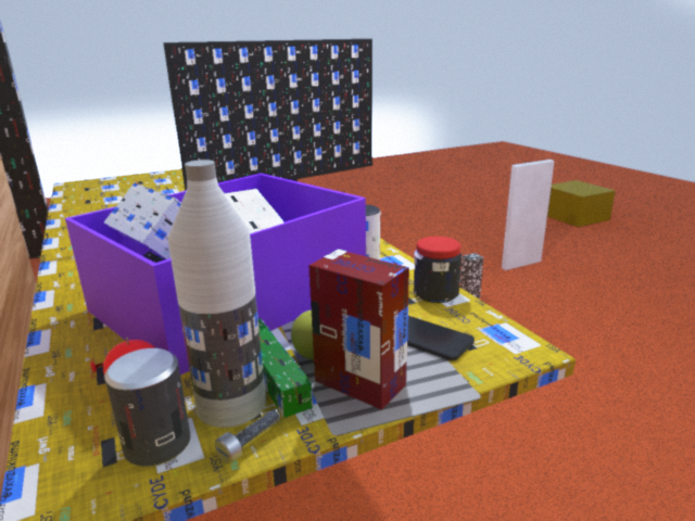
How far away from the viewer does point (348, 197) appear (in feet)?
3.084

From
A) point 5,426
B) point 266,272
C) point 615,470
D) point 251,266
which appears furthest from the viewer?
point 615,470

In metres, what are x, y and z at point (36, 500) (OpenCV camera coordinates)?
(-0.317, 0.245, 0.530)

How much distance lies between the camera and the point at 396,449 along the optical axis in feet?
5.468

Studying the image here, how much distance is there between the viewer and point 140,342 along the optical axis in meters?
0.690

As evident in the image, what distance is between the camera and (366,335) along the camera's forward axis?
62.1 centimetres

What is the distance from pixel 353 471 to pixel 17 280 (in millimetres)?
1173

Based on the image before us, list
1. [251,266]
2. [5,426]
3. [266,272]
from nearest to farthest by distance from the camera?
[251,266]
[266,272]
[5,426]

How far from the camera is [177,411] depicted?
1.859ft

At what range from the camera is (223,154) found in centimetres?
120.7

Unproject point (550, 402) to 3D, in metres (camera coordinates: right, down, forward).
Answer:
(0.728, 0.510, 1.869)

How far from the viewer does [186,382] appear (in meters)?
0.711

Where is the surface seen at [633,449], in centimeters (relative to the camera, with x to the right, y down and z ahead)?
(90.5, 59.9, 164.4)

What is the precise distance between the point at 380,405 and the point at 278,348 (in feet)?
0.527

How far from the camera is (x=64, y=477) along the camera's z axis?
559mm

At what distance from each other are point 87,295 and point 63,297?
11.1 cm

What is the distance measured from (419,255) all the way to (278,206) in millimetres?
350

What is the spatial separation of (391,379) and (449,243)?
0.330 meters

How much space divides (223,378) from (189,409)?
0.097 meters

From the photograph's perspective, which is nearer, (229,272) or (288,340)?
(229,272)

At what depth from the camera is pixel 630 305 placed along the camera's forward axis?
2525 mm

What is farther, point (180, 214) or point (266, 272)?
point (266, 272)
